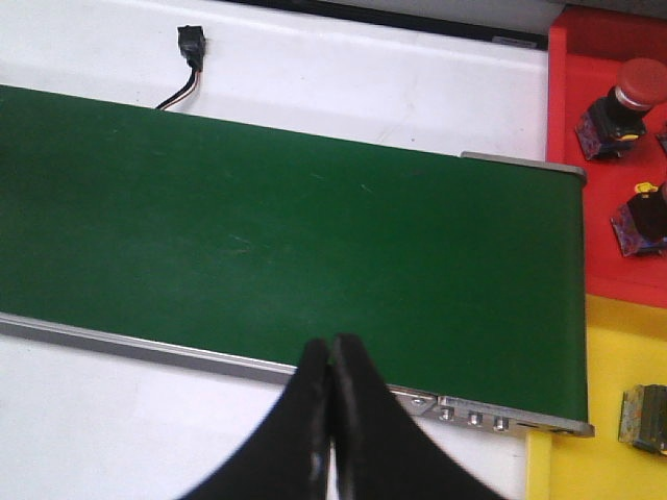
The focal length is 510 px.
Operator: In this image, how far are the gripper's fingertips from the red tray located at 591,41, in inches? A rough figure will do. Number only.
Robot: 17
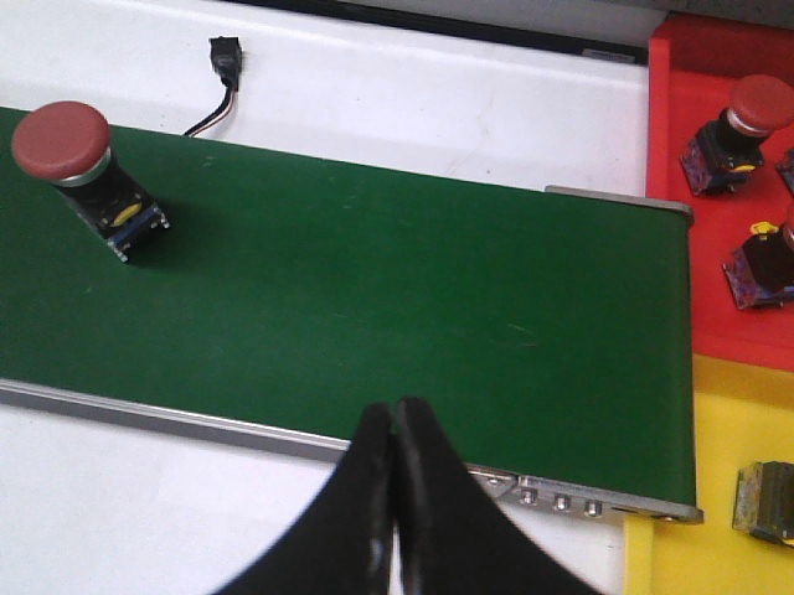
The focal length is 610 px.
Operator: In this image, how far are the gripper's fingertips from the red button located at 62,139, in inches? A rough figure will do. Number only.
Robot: 8
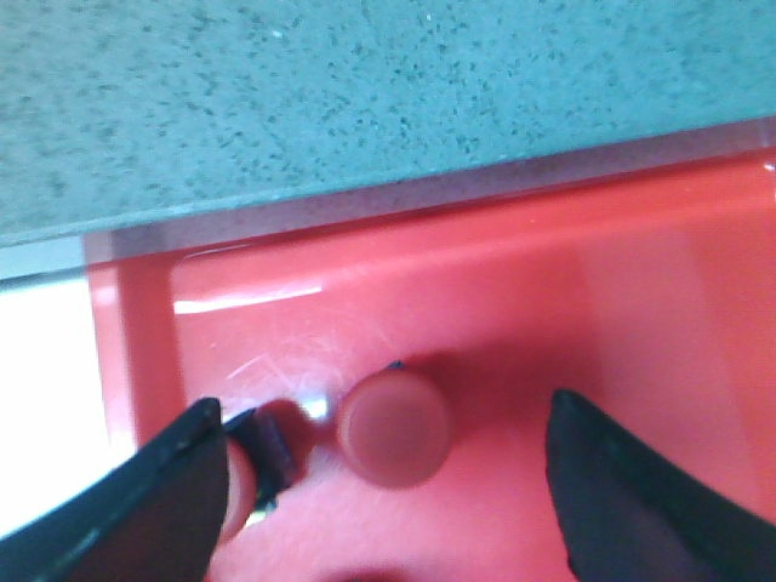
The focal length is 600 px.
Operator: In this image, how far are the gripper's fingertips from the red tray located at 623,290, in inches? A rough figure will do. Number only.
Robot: 7
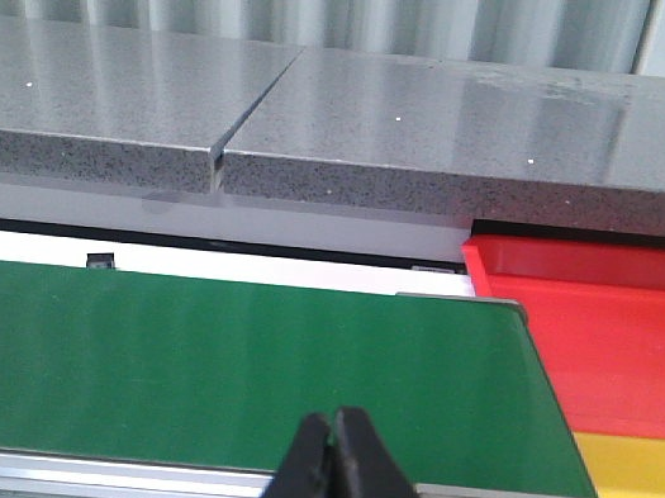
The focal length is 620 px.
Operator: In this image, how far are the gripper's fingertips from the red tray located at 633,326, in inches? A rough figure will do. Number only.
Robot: 18
